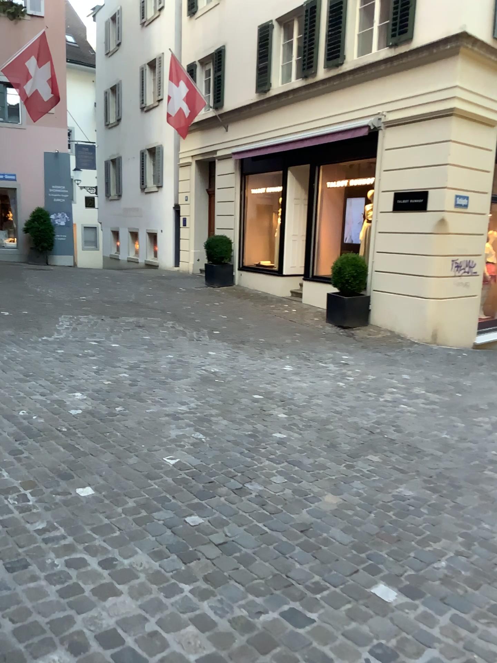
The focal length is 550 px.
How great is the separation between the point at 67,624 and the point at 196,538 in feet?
2.41

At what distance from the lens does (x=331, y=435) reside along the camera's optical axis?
419cm

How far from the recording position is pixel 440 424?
15.6 feet

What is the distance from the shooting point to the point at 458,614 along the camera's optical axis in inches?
83.8

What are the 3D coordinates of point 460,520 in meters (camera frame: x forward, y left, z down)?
(2.95, -1.14, 1.05)

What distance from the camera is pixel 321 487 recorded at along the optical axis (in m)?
3.19

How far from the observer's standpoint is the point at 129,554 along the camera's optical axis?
2.27m

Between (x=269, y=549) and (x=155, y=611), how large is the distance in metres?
0.66

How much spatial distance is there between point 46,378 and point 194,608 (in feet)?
10.9

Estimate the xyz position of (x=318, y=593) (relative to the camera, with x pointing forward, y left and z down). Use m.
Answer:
(2.16, -0.28, 1.06)

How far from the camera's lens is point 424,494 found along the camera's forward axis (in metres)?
3.24

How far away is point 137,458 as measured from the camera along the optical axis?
3.27m

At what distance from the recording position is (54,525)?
2.43 metres

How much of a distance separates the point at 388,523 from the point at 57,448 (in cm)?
195

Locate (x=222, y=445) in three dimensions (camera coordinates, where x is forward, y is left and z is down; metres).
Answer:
(3.68, 0.17, 0.81)

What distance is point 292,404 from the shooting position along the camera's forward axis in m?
4.92
